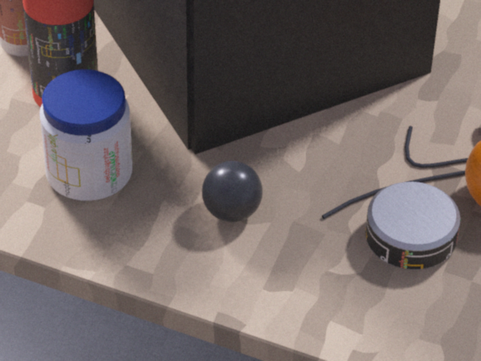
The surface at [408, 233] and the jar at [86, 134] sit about 0.30 metres from each other.
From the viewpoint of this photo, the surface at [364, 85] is 1.69 metres away.
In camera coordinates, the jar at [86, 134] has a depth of 1.53 metres.
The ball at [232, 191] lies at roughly 1.54 metres from the camera.
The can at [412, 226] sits 1.53 metres from the camera.
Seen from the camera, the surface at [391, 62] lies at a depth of 1.69 metres.
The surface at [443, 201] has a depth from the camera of 1.56 metres.
